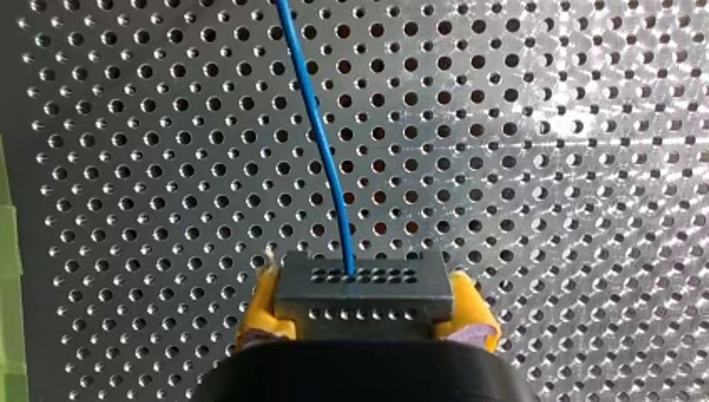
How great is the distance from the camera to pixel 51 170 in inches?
12.46

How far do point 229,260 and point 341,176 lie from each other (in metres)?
0.093

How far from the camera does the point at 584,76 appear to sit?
30.4 centimetres

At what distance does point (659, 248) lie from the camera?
32.2 cm

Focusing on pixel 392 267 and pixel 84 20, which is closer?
pixel 392 267

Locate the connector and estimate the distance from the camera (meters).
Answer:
(363, 295), 0.115 meters

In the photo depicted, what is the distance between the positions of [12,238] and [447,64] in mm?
297

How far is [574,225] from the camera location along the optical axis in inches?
12.68

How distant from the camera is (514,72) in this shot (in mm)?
303

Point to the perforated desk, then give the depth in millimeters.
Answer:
(544, 126), 312 millimeters

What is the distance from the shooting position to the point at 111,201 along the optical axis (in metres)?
0.320

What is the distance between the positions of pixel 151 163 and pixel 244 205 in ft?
0.207

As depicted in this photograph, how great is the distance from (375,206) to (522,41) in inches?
5.20

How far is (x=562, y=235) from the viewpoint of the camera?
0.320 m

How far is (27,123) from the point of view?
312 millimetres

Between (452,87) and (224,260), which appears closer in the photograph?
(452,87)

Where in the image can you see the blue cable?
[321,143]

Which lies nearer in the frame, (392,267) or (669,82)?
(392,267)

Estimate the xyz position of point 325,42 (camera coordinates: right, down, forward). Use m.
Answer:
(-0.019, -0.103, 0.302)

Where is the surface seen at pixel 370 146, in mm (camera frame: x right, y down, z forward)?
(9, -43, 312)
